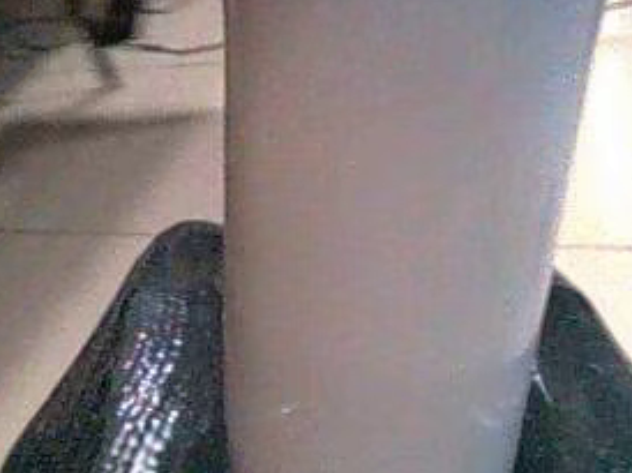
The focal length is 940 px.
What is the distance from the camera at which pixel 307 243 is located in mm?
58

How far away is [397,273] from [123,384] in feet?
0.064

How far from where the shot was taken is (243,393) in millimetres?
64

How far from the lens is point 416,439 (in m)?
0.062

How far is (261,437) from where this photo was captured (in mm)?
64

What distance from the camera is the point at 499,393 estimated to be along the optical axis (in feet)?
0.205

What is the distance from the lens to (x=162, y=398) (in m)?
0.061

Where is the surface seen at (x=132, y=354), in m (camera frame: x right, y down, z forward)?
(-0.012, 0.008, 0.064)

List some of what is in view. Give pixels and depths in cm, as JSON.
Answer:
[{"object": "pale handle", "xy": [395, 204], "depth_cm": 5.6}]

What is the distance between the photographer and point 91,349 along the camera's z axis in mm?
68

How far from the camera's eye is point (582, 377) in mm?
66

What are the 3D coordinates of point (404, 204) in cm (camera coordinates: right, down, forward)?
(0.5, -0.2, 5.6)

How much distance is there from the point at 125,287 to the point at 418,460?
0.081 ft
